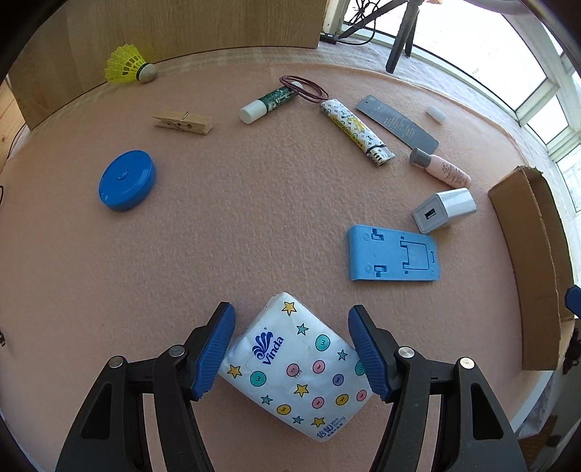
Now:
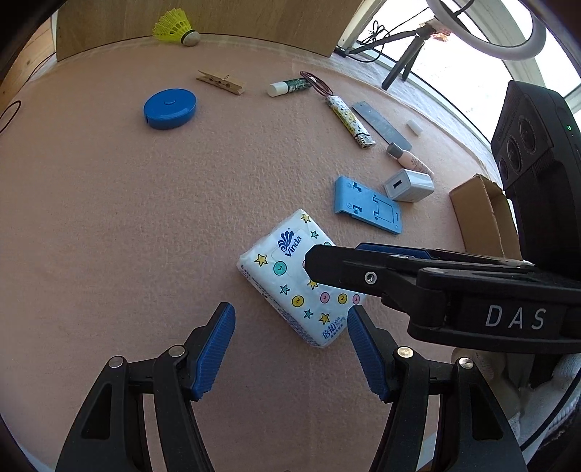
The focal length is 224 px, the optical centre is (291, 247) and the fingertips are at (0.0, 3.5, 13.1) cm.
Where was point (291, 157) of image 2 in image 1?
[283, 212]
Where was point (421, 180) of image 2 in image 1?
[459, 202]
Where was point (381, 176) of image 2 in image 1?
[408, 200]
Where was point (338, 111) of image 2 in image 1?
[338, 121]
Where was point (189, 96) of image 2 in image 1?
[143, 159]
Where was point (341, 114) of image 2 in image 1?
[343, 125]
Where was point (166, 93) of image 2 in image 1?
[119, 162]
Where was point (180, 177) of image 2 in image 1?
[152, 276]
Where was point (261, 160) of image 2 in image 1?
[243, 229]
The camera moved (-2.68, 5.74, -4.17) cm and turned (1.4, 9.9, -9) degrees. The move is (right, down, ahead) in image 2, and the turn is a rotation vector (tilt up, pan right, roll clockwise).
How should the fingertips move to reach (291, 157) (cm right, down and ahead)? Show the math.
Same point in image 1: (283, 212)
Lens distortion: too large to triangulate
Estimated depth ≈ 18.5 cm
Right of the camera ≈ 0.0 cm
Down from the camera ≈ -7.9 cm
Offset = (right, down, depth) - fingertips = (0.0, -7.9, 18.5) - (0.0, 3.5, 13.1) = (0.0, -11.4, 5.4) cm
Is that point where the fingertips would close? no
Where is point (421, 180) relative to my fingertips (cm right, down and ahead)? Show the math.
Same point in image 1: (459, 202)
Lens distortion: too large to triangulate
Estimated depth ≈ 19.5 cm
Right of the camera ≈ 13.4 cm
Down from the camera ≈ -7.0 cm
Offset = (right, down, depth) - fingertips = (13.4, -7.0, 19.5) - (0.0, 3.5, 13.1) = (13.4, -10.5, 6.4) cm
Is that point where the fingertips would close? no
